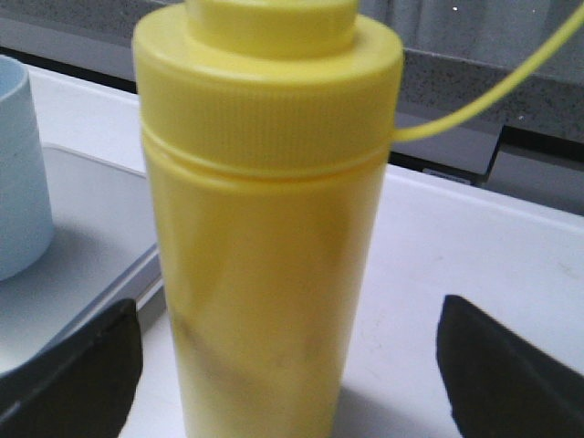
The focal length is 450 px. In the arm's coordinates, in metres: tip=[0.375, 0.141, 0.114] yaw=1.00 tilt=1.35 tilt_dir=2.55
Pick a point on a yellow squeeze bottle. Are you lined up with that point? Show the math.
Yellow squeeze bottle: pixel (265, 237)
Spot straight below the gripper: (300, 331)
Error right in the image ≈ -0.009 m
Error up in the image ≈ 0.000 m
Image right, in the arm's axes = (cos(yaw), sin(yaw)) = (cos(1.00), sin(1.00)) = (0.540, 0.841)
Image up, in the arm's axes = (-sin(yaw), cos(yaw)) = (-0.841, 0.540)
Move = error right · image right + error up · image up = -0.009 · (0.540, 0.841) + 0.000 · (-0.841, 0.540) = (-0.005, -0.008) m
New position = tip + move = (0.375, 0.141) + (-0.005, -0.008) = (0.370, 0.133) m
Length of the move = √((-0.005)² + (-0.008)²) = 0.009 m
Lined up (within 0.02 m)? 0.009 < 0.02, so yes
